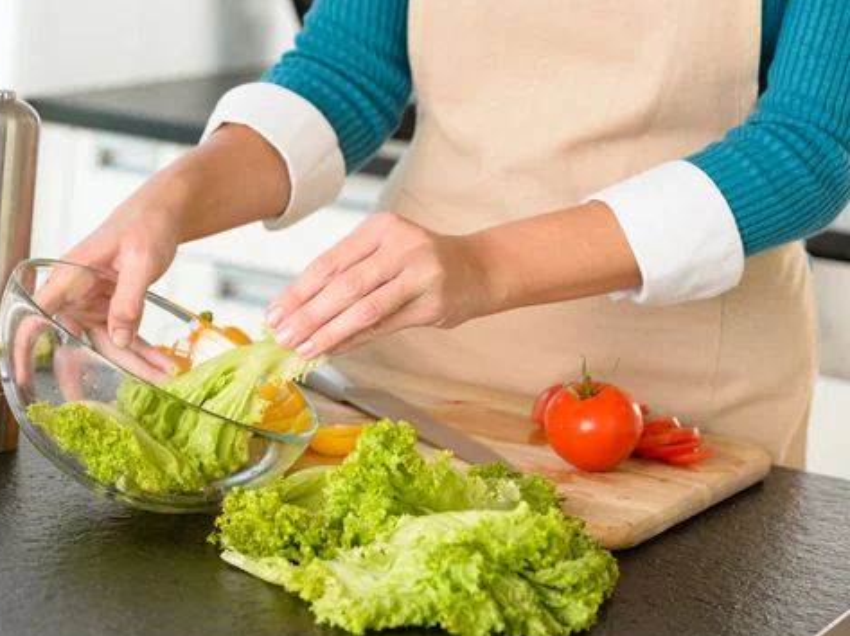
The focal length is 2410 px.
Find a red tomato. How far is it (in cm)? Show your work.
Pixel: (593, 424)
Edge pixels: (547, 414), (638, 437)
Span in pixels = √((638 − 547)² + (437 − 414)²) = 94 px
Real span ≈ 6.2 cm
Distance from the camera = focal length × real span / span in pixels = 2410 × 6.2 / 94 = 159.0 cm
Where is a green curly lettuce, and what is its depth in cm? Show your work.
Pixel: (419, 543)
Edge pixels: (221, 514), (617, 575)
Span in pixels = √((617 − 221)² + (575 − 514)²) = 401 px
Real span ≈ 22.4 cm
Distance from the camera = focal length × real span / span in pixels = 2410 × 22.4 / 401 = 134.6 cm
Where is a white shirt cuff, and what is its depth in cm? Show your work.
Pixel: (676, 234)
Edge pixels: (642, 173), (712, 295)
Span in pixels = √((712 − 642)² + (295 − 173)²) = 141 px
Real span ≈ 9.3 cm
Distance from the camera = focal length × real span / span in pixels = 2410 × 9.3 / 141 = 159.0 cm
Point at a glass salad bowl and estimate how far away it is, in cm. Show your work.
Pixel: (141, 396)
Edge pixels: (0, 327), (292, 464)
Span in pixels = √((292 − 0)² + (464 − 327)²) = 323 px
Real span ≈ 19.1 cm
Distance from the camera = focal length × real span / span in pixels = 2410 × 19.1 / 323 = 142.5 cm
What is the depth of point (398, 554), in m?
1.35
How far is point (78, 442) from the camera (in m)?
1.41
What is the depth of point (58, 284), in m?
1.51
